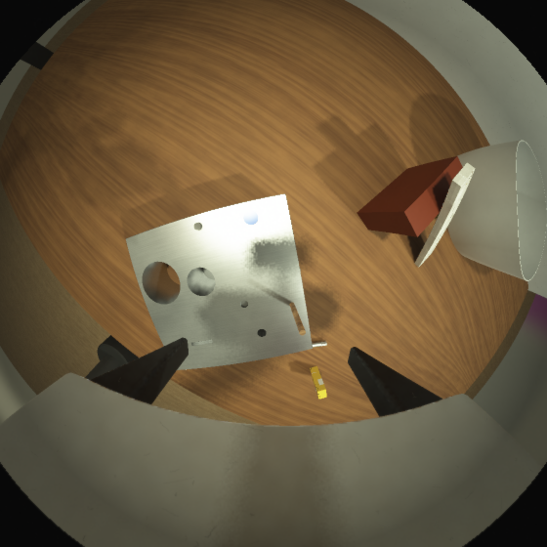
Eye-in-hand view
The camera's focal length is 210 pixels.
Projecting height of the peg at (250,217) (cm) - 0.9 cm
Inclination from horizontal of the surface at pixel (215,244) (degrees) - 0°
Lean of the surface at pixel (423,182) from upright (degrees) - 0°
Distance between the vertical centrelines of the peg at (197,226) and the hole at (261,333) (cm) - 14.2 cm
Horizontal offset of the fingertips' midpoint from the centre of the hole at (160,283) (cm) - 12.3 cm
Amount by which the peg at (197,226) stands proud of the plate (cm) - 0.6 cm
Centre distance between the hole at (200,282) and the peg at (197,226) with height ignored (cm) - 6.2 cm
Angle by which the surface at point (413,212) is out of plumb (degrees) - 89°
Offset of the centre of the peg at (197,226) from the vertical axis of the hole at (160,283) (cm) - 8.3 cm
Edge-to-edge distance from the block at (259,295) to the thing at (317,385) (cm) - 10.2 cm
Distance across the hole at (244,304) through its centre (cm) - 0.9 cm
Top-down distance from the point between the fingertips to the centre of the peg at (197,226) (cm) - 9.8 cm
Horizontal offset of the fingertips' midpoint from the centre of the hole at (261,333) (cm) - 5.7 cm
